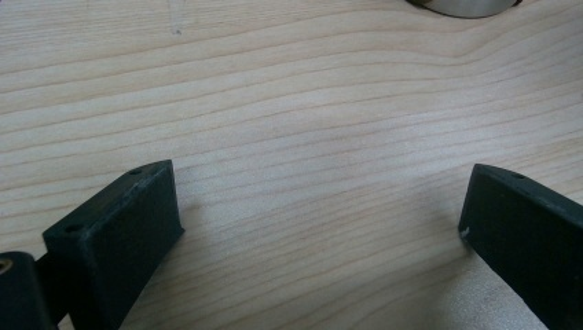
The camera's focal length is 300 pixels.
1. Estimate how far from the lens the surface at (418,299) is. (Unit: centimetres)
9.0
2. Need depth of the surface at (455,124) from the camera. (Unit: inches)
4.6
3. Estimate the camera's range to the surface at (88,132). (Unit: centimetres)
11.3
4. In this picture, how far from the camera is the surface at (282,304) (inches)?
3.5
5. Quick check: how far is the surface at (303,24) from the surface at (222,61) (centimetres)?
4.2
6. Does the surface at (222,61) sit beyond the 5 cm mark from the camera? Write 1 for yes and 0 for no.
1
